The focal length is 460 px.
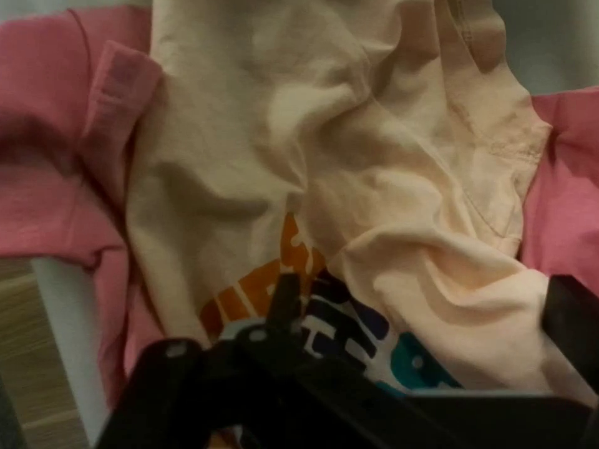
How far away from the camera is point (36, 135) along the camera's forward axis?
13.3 centimetres

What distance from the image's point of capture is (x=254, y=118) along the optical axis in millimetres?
170

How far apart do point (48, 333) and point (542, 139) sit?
0.533 m

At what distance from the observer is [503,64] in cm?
21.8

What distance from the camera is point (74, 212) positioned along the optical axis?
0.140 metres

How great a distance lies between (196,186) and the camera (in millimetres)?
158

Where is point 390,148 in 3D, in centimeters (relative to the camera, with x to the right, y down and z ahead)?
(3.9, -3.3, 19.3)

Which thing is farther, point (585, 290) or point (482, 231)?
point (482, 231)

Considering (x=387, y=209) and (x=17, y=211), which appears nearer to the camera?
(x=17, y=211)

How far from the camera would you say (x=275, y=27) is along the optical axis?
0.170 m

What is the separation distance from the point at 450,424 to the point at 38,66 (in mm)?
140

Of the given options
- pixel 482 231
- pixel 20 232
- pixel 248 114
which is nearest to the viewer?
pixel 20 232

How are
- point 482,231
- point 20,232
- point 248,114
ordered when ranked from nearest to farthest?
point 20,232 < point 248,114 < point 482,231

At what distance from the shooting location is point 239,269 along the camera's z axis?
0.552 ft

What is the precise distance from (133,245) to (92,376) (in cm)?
4.5

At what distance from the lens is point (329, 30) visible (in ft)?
0.576

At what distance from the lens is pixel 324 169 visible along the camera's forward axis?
0.640 feet

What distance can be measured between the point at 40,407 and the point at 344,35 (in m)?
0.559

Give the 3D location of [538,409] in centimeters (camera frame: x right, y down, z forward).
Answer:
(4.8, 3.7, 8.8)

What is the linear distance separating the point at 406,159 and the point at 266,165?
0.207ft

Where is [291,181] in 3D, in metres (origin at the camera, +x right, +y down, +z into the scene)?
(-0.003, -0.016, 0.174)

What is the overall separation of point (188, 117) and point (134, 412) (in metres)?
0.098

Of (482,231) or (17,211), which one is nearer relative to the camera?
(17,211)
